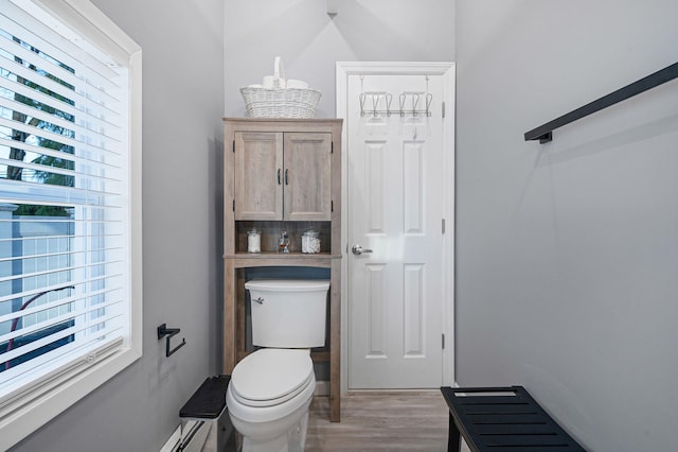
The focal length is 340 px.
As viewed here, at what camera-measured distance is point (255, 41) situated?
2264 millimetres

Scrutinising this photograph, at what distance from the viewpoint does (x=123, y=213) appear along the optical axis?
119 cm

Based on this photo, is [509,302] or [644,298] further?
[509,302]

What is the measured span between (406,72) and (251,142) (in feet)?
3.77

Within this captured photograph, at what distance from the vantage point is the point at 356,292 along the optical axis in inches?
90.3

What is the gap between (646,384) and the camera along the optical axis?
87 cm

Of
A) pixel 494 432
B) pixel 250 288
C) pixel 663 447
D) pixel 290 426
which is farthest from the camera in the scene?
pixel 250 288

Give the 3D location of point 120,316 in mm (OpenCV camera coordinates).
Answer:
(-763, 316, 1183)

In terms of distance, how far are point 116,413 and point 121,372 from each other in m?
0.12

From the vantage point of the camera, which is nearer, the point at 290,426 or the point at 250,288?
the point at 290,426

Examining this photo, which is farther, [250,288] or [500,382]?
[250,288]

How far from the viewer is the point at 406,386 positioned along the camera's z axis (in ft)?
7.54

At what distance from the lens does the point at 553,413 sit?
1.22 metres

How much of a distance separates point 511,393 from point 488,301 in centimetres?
44

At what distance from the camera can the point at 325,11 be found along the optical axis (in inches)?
89.5

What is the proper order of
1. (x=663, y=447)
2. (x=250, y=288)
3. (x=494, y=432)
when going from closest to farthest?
(x=663, y=447) < (x=494, y=432) < (x=250, y=288)

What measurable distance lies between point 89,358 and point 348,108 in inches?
75.2

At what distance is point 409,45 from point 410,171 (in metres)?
0.85

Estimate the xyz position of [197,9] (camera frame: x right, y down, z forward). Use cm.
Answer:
(-75, -115, 181)

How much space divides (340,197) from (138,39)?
1.16 metres

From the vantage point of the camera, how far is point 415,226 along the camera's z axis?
2.30 metres

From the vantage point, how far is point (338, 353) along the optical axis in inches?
78.8

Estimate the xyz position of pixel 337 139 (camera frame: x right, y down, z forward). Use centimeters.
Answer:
(-1, -50, 196)
